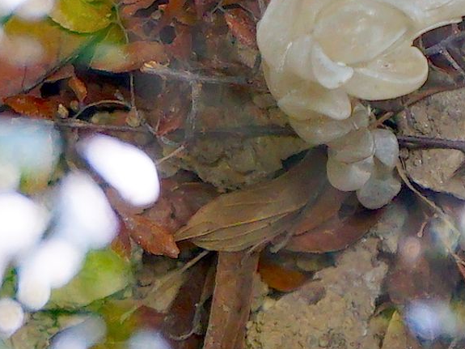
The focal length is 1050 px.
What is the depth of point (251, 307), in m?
0.281
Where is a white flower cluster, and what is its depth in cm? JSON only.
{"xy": [356, 51], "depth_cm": 22.9}
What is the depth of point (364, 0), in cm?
22.6
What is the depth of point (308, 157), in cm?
28.4
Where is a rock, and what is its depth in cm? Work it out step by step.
Location: (236, 149)
Endpoints: (189, 138), (304, 149)
Size in the image = sqrt((304 - 189)**2 + (149 - 138)**2) = 116 px
Actual size ~ 3.1 cm
Depth = focal length * actual size / size in the image = 1050 * 3.1 / 116 = 28.1 cm
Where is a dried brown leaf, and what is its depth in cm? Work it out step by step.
Location: (256, 209)
Endpoints: (177, 240), (324, 173)
Size in the image = sqrt((324 - 177)**2 + (240 - 173)**2) = 162 px
Actual size ~ 4.3 cm
Depth = focal length * actual size / size in the image = 1050 * 4.3 / 162 = 27.9 cm
